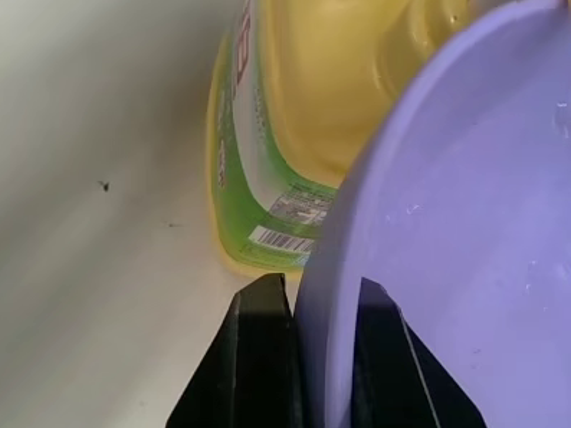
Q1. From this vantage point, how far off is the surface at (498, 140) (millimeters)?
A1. 122mm.

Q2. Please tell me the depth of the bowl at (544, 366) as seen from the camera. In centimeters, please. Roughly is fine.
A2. 14cm.

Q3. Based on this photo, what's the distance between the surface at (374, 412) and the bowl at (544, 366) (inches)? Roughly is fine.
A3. 4in.

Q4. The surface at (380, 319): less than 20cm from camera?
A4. Yep.

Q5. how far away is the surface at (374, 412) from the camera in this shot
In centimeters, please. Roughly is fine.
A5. 6cm.

